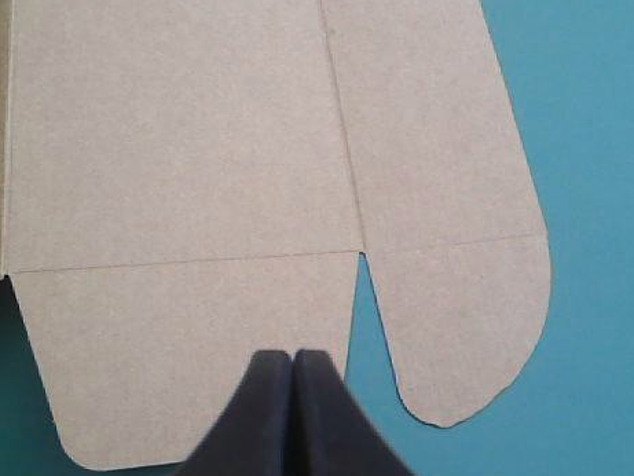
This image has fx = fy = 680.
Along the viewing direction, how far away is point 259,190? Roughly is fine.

15 in

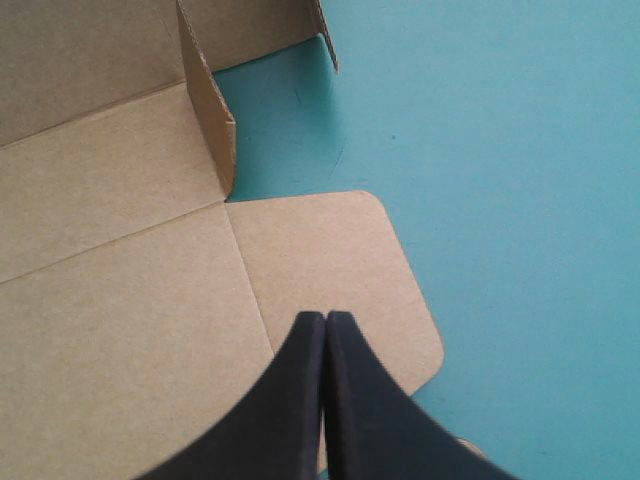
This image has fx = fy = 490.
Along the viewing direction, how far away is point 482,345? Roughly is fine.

12 in

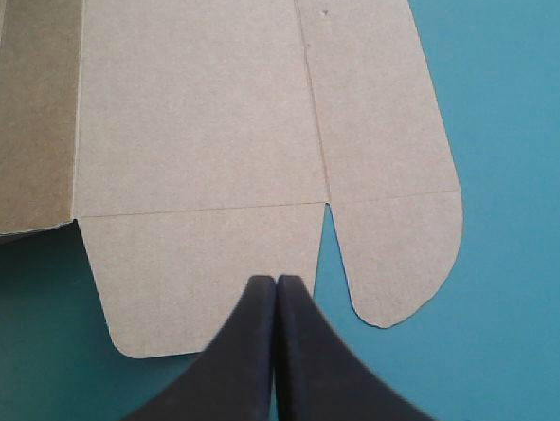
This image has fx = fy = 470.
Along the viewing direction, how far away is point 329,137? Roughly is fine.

15 in

